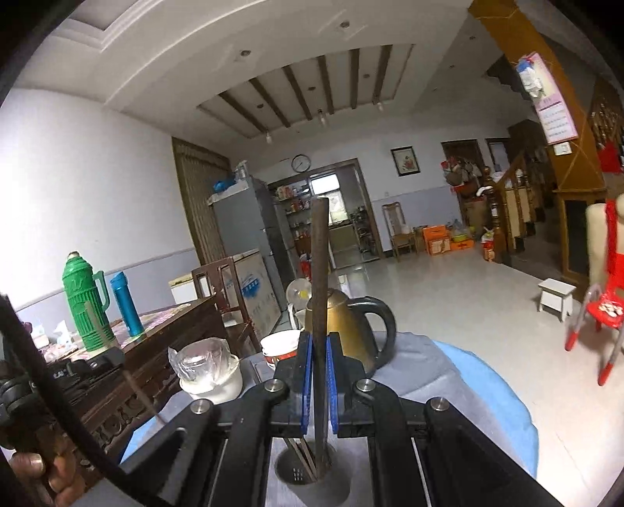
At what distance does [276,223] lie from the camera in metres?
3.433

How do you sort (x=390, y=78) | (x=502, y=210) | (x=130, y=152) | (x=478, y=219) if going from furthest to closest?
(x=478, y=219), (x=390, y=78), (x=502, y=210), (x=130, y=152)

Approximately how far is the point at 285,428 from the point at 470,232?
4637mm

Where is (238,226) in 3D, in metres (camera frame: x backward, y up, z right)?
(-2.894, 0.616, -0.976)

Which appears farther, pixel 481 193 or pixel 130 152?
pixel 481 193

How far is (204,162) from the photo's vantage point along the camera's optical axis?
2898 mm

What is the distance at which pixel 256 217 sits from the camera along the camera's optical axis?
284.2 cm

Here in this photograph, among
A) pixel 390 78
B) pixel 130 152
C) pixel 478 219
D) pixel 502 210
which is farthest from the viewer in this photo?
pixel 478 219

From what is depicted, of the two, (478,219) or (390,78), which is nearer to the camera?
(390,78)

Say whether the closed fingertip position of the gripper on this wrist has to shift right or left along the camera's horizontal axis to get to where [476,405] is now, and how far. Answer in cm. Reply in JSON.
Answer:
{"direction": "right", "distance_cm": 27.1}

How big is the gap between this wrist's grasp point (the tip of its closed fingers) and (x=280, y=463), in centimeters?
23.6

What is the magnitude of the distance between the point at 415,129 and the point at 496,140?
79.85 inches

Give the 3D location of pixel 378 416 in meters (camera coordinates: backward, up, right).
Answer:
(-0.062, -0.043, 0.019)

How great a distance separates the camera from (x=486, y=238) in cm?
252.0

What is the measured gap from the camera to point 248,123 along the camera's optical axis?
2947mm

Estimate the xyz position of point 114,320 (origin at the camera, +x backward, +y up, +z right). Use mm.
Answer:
(-1171, -306, -1357)

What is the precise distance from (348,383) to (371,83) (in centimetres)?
383.8

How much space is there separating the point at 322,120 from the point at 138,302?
2913 mm

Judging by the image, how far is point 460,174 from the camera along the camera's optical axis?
12.764 ft

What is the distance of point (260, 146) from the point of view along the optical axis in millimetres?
3998

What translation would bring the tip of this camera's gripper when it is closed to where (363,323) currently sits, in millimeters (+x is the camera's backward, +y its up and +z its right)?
(-369, -66, 101)

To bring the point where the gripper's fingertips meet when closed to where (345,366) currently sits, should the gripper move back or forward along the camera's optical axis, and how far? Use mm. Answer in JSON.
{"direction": "back", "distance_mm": 41}

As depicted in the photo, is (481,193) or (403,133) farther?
(403,133)

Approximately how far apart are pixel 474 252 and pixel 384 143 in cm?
260.6

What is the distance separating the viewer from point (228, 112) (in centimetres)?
243.2

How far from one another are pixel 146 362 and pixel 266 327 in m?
1.791

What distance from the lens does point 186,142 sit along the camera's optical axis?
2.468m
